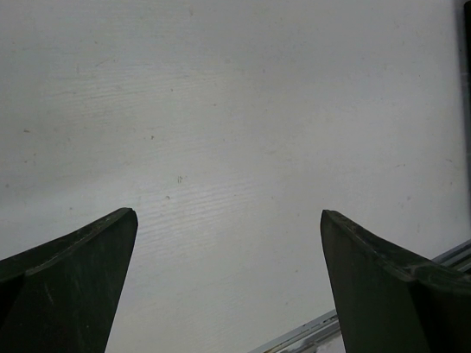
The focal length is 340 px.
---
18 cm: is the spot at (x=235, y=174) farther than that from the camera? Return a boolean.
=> true
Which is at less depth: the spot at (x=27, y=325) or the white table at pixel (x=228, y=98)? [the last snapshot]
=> spot at (x=27, y=325)
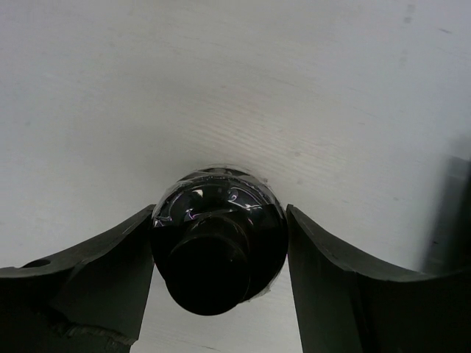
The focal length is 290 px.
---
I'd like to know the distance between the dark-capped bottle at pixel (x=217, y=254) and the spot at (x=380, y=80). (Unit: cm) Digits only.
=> 20.8
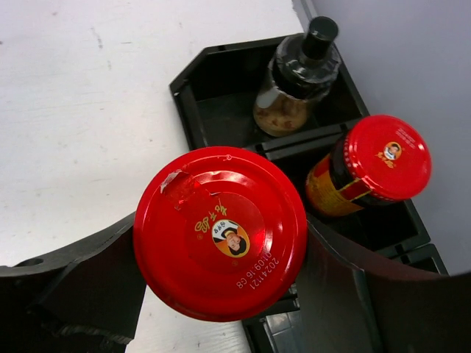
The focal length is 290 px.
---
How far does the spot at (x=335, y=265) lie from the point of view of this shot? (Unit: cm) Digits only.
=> 8.1
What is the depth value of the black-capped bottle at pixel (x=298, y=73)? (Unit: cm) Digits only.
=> 24.9
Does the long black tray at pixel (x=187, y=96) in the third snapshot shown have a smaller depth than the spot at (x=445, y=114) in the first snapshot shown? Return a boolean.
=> true
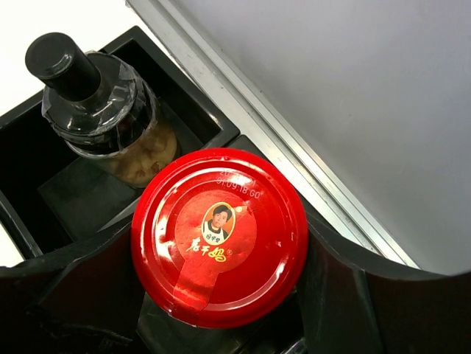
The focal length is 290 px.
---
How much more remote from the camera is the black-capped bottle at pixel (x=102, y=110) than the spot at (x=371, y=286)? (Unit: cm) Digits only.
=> 9.7
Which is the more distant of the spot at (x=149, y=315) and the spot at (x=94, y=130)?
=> spot at (x=149, y=315)
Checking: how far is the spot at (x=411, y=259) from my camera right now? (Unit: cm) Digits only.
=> 27.0
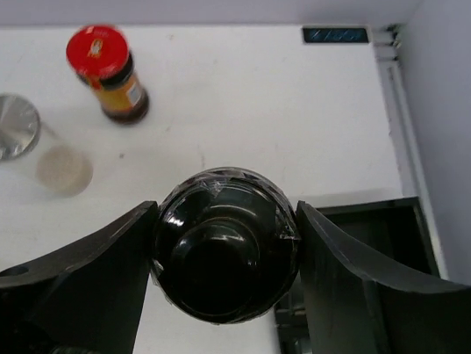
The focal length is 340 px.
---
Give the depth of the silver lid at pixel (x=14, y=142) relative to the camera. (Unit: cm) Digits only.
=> 31.9
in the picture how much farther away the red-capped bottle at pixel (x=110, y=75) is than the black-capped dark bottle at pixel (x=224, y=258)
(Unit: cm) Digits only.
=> 26.0
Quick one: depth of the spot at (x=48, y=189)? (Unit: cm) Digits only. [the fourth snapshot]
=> 26.3
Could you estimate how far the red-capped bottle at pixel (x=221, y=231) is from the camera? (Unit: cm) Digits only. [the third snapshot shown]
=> 10.5
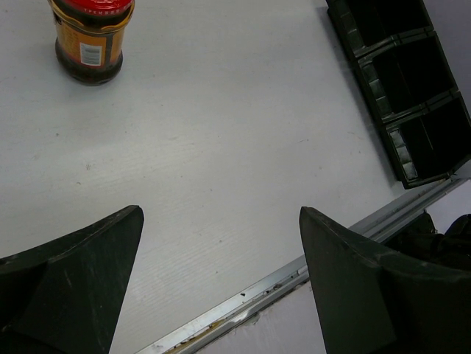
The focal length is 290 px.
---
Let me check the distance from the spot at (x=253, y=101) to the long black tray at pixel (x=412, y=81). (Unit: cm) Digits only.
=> 38.3
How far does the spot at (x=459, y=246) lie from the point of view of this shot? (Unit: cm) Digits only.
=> 39.8
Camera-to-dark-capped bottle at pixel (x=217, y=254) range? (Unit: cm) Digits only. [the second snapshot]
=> 10.0
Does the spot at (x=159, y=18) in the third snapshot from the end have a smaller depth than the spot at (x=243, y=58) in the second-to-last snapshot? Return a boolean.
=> true
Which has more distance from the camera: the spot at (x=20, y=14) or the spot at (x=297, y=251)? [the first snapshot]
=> spot at (x=297, y=251)
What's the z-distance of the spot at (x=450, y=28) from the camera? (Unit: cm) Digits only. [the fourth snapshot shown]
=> 13.6
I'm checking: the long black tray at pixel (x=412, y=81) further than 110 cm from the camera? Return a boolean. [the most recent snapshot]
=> false
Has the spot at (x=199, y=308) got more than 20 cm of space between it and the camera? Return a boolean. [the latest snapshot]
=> true
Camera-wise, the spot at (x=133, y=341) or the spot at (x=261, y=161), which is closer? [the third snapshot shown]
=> spot at (x=261, y=161)
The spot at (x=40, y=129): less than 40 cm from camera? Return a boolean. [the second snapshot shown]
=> true
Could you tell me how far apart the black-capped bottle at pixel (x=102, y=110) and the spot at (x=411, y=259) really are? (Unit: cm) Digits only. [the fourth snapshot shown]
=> 28.8
